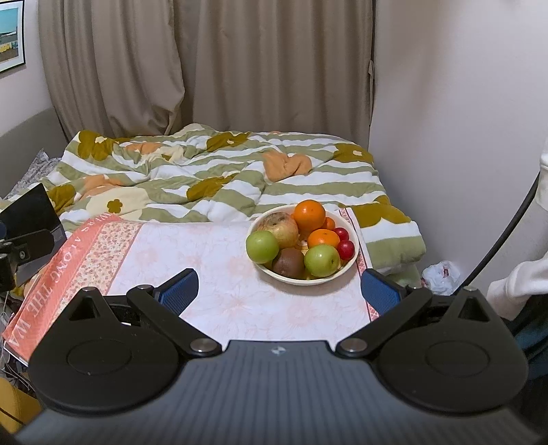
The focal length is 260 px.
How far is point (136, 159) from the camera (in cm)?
109.6
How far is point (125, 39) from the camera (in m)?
1.034
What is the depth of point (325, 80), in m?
1.392
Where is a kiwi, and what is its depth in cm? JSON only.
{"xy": [288, 263], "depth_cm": 39.1}
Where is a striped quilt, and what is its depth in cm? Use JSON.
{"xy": [219, 171], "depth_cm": 105.8}
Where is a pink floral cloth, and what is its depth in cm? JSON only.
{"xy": [212, 260], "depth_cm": 45.1}
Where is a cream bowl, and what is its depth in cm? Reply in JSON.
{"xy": [353, 255], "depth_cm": 41.0}
